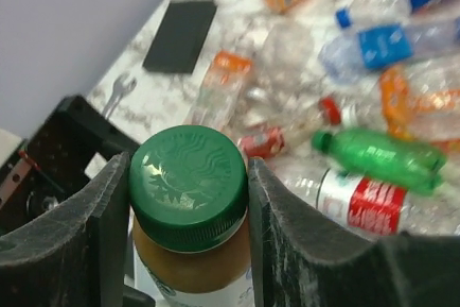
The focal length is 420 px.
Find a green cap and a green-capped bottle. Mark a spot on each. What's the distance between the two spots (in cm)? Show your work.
Green cap: pixel (188, 171), depth ≈ 12.9 cm
Green-capped bottle: pixel (371, 153), depth ≈ 48.9 cm
Difference in the image plane ≈ 19.9 cm
Depth difference = 48.9 - 12.9 = 36.0 cm
Straight-line distance = √(difference in the image plane² + depth difference²) = √(19.9² + 36.0²) = 41.1 cm
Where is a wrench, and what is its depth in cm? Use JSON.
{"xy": [124, 87], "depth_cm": 80.0}
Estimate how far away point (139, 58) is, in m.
0.824
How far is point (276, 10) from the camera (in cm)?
71.2
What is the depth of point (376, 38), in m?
0.570
